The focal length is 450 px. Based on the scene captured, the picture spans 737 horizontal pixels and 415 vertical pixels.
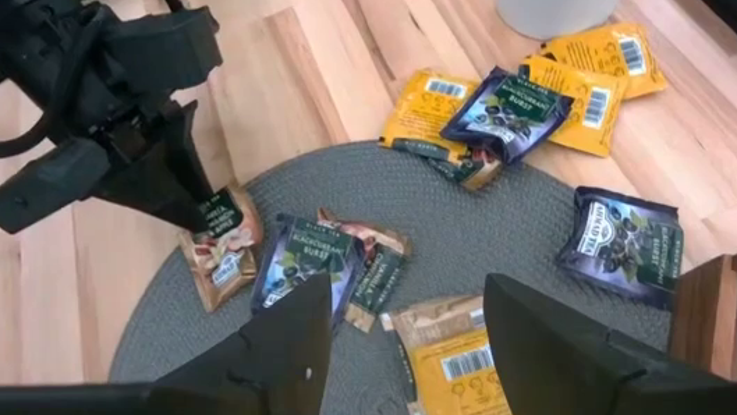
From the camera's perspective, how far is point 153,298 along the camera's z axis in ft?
1.041

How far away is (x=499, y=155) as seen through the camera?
0.975 ft

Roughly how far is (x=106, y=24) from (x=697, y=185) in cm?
36.9

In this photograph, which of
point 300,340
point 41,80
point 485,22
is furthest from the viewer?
point 485,22

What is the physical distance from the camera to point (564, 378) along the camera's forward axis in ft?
0.233

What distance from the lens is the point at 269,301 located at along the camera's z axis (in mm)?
293

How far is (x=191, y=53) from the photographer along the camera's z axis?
23.7 centimetres

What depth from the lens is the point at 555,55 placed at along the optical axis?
345 mm

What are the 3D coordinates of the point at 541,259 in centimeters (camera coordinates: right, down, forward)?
(11.0, 3.3, 28.6)

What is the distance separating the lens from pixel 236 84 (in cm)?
39.1

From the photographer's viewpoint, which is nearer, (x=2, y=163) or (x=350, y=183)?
(x=350, y=183)

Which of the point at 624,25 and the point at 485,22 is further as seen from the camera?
the point at 485,22

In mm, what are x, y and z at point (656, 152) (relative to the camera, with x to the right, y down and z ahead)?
(195, -37, 304)

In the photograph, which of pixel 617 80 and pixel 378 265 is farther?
pixel 617 80

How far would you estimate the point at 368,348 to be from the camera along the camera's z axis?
280 millimetres

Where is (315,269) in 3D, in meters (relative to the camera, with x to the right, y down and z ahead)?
(-0.035, 0.041, 0.297)

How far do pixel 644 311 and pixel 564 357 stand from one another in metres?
0.236

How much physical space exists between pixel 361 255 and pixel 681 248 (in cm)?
19.7

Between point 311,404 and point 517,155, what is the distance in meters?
0.247

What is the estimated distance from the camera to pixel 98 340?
1.030 feet

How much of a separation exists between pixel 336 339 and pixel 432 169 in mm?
135

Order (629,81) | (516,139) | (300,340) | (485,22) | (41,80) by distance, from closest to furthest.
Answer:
(300,340) < (41,80) < (516,139) < (629,81) < (485,22)

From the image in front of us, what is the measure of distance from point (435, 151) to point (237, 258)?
0.157 meters
